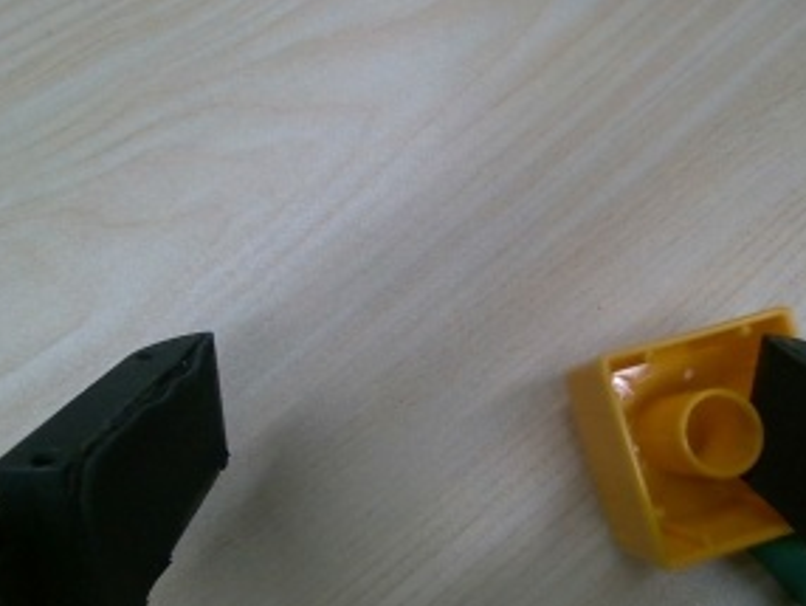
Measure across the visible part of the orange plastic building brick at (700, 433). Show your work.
Actual size ≈ 3.4 cm
Endpoints: (675, 338), (732, 551)
Apparent size = √((732 − 675)² + (551 − 338)²) = 220 px
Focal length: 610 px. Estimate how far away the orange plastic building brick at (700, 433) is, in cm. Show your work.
Depth = focal length × actual size / apparent size = 610 × 3.4 / 220 = 9.4 cm
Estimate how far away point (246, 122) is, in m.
0.130
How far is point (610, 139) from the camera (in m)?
0.132
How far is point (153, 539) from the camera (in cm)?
7.1
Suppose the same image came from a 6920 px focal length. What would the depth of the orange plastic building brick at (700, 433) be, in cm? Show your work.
Depth = focal length × actual size / apparent size = 6920 × 3.4 / 220 = 106.9 cm
